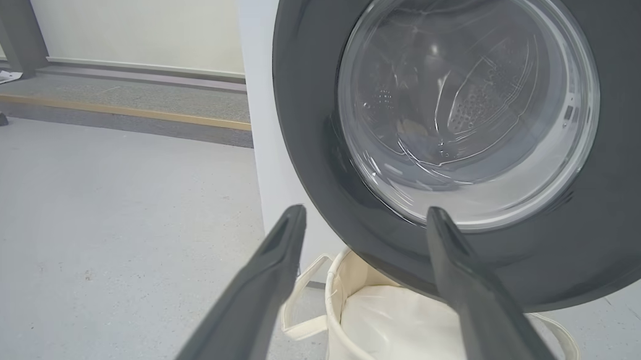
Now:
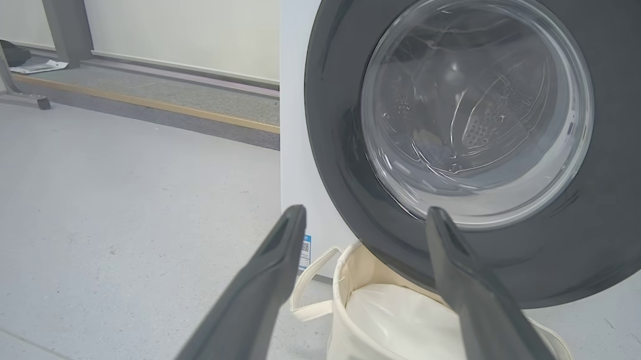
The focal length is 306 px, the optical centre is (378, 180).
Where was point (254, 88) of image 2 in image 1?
[224, 84]
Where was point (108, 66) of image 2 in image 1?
[67, 73]
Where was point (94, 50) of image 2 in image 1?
[50, 57]
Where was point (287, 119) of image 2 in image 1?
[258, 123]
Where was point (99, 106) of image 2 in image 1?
[60, 117]
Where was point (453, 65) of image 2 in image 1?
[433, 48]
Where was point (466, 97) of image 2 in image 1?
[449, 81]
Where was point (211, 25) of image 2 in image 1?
[171, 20]
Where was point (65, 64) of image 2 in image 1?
[19, 74]
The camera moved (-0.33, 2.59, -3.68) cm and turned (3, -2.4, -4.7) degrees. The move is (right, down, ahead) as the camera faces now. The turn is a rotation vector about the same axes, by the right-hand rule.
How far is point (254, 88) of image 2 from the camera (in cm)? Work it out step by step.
Same point in image 1: (224, 84)
Lens distortion: small
Corrected for the turn = (224, 84) rotated by (-3, 2.4, 4.7) degrees = (249, 92)
Shift in x = 249 - 254 = -5 px, too small to triangulate
Estimated depth ≈ 141.4 cm
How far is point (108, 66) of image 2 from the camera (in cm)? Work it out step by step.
Same point in image 1: (67, 73)
Lens distortion: too large to triangulate
Estimated depth ≈ 143.7 cm
